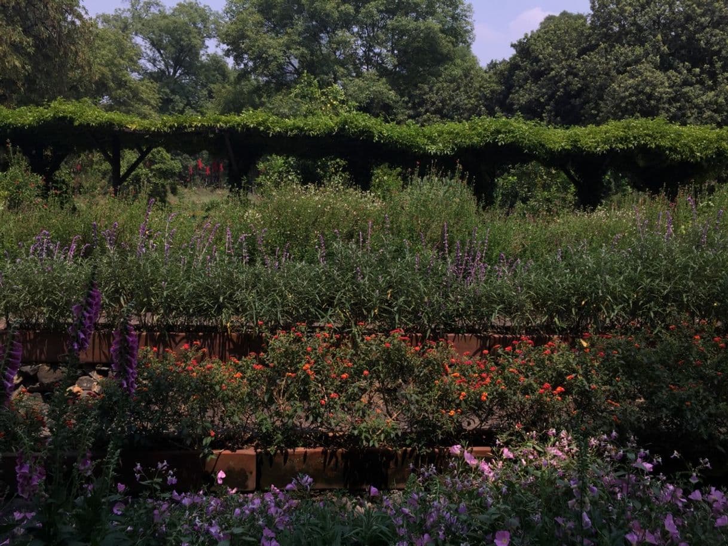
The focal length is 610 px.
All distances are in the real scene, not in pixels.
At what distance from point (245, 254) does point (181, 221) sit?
8.72 ft

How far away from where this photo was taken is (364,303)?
14.8 ft

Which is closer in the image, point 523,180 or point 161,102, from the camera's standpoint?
point 523,180

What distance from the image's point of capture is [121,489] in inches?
87.1

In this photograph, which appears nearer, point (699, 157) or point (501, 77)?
point (699, 157)

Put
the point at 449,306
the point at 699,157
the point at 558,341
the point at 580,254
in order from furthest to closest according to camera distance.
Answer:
the point at 699,157 > the point at 580,254 > the point at 449,306 > the point at 558,341

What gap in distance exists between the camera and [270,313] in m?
4.27

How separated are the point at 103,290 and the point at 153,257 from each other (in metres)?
0.50

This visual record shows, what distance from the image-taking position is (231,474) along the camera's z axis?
304cm

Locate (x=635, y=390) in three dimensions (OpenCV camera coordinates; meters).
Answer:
(1.44, 0.63, 3.26)

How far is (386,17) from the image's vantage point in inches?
1235

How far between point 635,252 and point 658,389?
7.78 ft

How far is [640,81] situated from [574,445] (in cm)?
1759

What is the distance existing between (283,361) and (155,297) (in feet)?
5.12

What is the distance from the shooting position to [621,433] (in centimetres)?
300

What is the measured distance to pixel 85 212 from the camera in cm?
707

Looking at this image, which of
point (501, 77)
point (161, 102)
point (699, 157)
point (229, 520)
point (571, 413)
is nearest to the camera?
point (229, 520)

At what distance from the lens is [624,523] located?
6.39ft

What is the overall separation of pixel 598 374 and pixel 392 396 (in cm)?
112

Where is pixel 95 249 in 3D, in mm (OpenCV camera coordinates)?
(-1836, -162, 4191)

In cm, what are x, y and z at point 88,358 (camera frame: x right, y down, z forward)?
(-192, 60, 426)

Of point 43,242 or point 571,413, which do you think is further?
point 43,242

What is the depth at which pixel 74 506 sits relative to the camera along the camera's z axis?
1.89 metres
